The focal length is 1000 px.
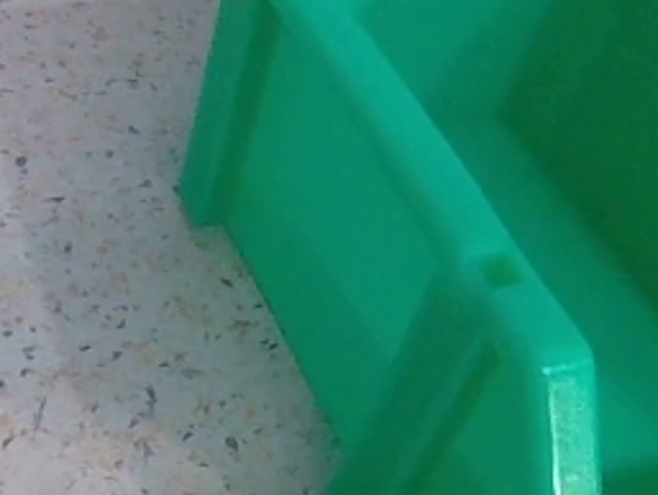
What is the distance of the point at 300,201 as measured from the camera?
209 mm

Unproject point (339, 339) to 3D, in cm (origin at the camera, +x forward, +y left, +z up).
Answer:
(20.6, -0.2, -1.9)

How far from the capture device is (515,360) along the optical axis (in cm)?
14.1

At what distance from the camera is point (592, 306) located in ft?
0.85

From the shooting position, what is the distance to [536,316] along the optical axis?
143 mm

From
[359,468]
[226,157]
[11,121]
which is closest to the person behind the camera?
[359,468]

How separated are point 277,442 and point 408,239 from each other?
62 millimetres

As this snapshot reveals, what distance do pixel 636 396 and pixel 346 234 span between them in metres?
0.09

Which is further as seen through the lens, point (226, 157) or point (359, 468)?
point (226, 157)

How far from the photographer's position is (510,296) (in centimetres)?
14.5

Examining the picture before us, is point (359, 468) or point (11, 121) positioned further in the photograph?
point (11, 121)

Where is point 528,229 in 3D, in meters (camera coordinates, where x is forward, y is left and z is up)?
(0.276, -0.052, 0.005)

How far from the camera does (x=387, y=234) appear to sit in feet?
0.59

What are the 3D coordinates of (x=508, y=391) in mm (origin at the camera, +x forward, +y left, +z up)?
(145, -25, -20)

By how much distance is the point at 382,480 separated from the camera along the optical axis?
17.9 centimetres

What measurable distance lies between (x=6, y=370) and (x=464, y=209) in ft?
0.35

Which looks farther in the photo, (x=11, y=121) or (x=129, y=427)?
(x=11, y=121)

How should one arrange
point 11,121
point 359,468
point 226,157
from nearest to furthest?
point 359,468, point 226,157, point 11,121

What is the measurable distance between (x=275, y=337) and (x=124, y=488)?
5.4 centimetres

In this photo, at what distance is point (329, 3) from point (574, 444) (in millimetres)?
92

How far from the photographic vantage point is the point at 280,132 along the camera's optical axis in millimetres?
210

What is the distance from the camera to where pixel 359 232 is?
0.619 ft

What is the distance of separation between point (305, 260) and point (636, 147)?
99 millimetres
